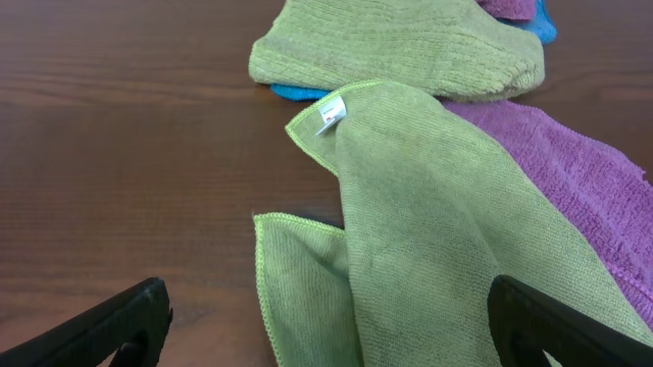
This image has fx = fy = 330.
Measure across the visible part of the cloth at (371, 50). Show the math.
Actual size ≈ 25.0 cm
Endpoints: (252, 50), (542, 50)
Size in the image = 542 − 252 = 290 px
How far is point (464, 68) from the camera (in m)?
0.248
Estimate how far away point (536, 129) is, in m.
0.241
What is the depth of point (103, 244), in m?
0.216
